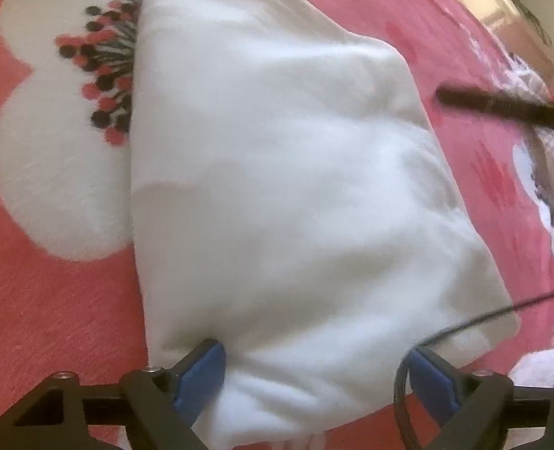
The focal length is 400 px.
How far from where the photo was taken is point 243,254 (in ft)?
0.56

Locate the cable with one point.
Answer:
[479,319]

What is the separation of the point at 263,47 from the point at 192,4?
51mm

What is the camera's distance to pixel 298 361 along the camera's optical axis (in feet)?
0.54

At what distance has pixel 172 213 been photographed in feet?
0.53

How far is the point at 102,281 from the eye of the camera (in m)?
0.15

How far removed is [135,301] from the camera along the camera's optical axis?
15.4cm

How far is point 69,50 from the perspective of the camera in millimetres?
176

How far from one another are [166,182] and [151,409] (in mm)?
101

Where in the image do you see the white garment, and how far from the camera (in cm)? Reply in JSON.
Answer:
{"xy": [283, 185], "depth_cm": 18.9}

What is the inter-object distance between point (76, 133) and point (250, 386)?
136 millimetres

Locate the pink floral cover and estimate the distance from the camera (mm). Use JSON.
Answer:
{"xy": [21, 308], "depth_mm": 127}

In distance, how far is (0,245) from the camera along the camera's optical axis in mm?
130

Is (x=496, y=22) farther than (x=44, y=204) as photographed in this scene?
Yes

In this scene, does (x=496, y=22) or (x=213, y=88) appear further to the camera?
(x=496, y=22)

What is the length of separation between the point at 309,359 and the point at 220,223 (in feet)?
0.23

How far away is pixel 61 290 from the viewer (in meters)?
0.14

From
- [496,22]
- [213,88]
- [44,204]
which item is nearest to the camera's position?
[44,204]

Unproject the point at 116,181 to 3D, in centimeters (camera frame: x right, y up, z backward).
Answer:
(-7.1, 2.0, -16.8)

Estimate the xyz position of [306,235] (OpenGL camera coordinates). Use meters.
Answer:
(0.014, -0.005, -0.185)
